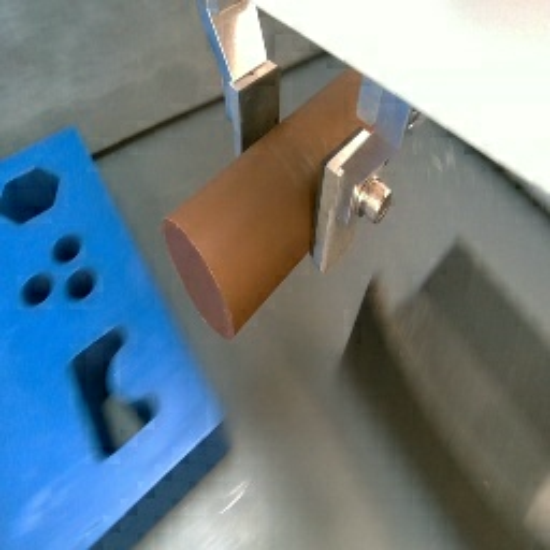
If I'm looking through this camera, how far away is the surface at column 482, row 394? 9.0 inches.
Camera-to-surface at column 224, row 321 range? 4.9 inches.
What is the distance between the camera and the surface at column 71, row 362? 7.5 inches.
which is deeper the surface at column 170, row 24 or the surface at column 22, row 525 The surface at column 170, row 24.
Give an estimate of the distance between the surface at column 22, row 525 and the surface at column 224, row 321. 5.0 inches.
Is the surface at column 327, row 162 out past 10 inches from the camera? No.
what is distance of the surface at column 222, row 166 to the camera 13.0 inches.
